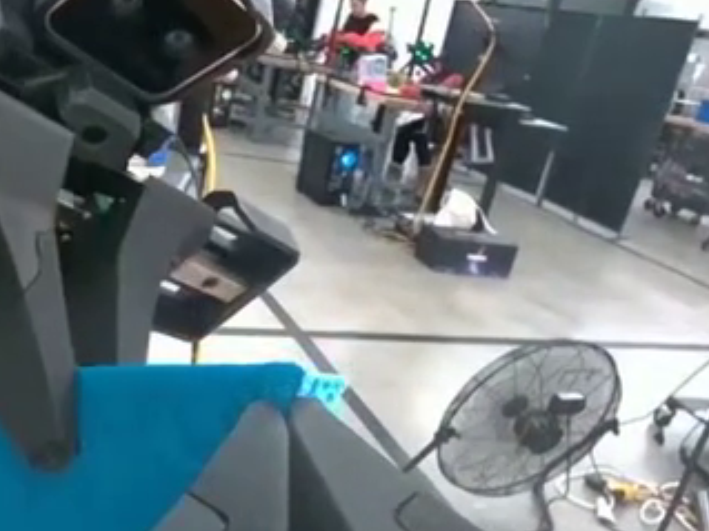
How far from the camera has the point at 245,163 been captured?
571.6 cm

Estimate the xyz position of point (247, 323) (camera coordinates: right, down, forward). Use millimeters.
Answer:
(-462, 248, 3061)

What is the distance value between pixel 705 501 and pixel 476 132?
9.116 ft

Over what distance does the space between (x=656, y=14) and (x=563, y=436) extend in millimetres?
4126

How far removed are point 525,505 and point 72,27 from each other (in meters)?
2.306

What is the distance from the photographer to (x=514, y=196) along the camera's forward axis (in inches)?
248.32

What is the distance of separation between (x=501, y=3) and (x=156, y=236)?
5.311 meters

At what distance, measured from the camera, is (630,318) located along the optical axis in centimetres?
429.5

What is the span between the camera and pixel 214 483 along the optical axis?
0.073 metres

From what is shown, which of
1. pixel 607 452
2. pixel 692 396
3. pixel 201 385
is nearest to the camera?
pixel 201 385

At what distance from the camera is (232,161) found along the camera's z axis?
5694 mm

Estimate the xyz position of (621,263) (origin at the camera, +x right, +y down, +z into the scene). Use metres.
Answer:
(1.781, -0.003, 5.370)

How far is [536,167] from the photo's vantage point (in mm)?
5611

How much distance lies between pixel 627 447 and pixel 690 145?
3.900 metres

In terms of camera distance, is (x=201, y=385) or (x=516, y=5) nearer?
(x=201, y=385)

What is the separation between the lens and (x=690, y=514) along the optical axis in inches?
96.59

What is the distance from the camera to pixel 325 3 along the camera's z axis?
19.037 ft

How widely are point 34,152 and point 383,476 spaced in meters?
0.114

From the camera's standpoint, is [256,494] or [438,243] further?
[438,243]

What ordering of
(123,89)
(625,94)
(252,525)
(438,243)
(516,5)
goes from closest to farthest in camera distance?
(252,525) → (123,89) → (438,243) → (516,5) → (625,94)

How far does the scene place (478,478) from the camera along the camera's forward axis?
2093 mm

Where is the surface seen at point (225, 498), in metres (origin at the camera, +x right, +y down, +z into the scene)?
(-0.013, 0.023, 0.070)

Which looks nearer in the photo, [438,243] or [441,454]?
[441,454]
